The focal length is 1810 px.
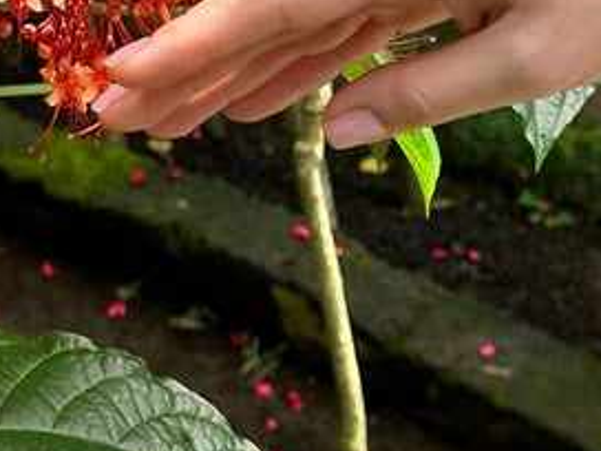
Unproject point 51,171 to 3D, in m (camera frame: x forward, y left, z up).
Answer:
(2.86, 0.39, 0.09)

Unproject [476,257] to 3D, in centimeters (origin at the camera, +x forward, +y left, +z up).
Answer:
(284, -28, -5)

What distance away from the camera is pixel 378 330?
2.51 metres

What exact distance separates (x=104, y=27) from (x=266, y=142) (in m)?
2.26

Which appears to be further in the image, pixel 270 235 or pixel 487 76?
pixel 270 235

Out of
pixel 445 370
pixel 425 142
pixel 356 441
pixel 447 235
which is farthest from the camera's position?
pixel 447 235

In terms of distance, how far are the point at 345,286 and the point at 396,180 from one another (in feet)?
1.46

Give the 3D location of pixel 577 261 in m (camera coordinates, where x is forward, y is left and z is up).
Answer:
(2.80, -0.43, -0.06)

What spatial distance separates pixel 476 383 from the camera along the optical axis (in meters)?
2.42

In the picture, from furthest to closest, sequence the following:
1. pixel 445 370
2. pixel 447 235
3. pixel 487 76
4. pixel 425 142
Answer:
pixel 447 235
pixel 445 370
pixel 425 142
pixel 487 76

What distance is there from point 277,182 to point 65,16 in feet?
7.35

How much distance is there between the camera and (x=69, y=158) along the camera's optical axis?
2.89 m

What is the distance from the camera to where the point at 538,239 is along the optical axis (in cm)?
286

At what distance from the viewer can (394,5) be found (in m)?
0.65

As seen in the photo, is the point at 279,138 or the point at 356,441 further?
the point at 279,138

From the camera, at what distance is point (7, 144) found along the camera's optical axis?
2974 millimetres

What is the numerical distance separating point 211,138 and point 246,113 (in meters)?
2.47

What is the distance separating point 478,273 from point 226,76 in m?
2.15

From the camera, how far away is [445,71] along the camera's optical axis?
647mm

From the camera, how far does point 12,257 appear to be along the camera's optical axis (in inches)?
113

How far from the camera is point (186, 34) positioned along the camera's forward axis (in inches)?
25.4

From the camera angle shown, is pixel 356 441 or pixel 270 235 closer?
pixel 356 441

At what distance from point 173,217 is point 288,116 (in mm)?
352
